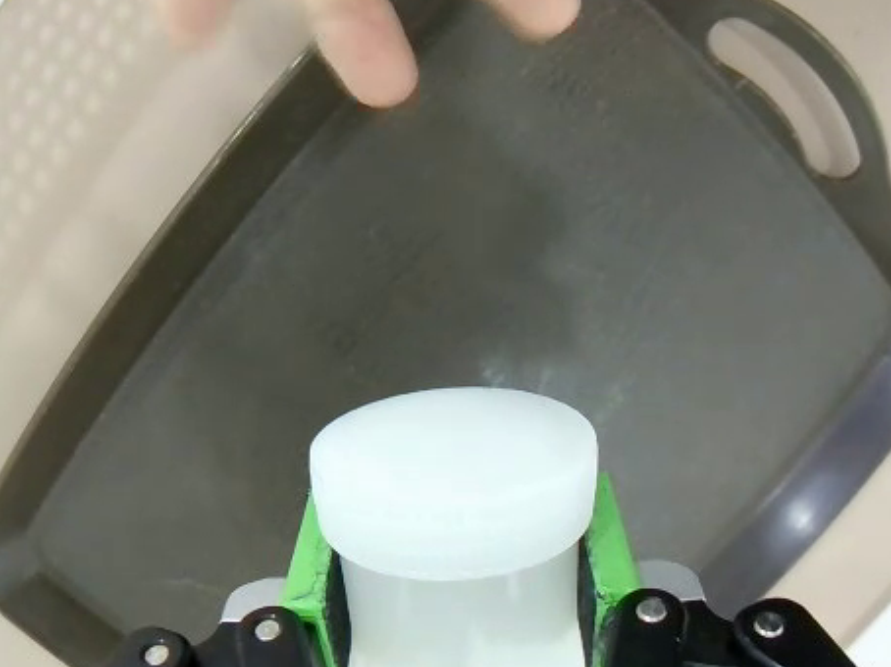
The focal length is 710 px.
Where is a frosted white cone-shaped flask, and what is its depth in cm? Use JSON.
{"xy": [454, 495], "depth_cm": 11.2}
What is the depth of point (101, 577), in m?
0.281
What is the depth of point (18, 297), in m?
0.248
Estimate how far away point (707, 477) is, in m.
0.292
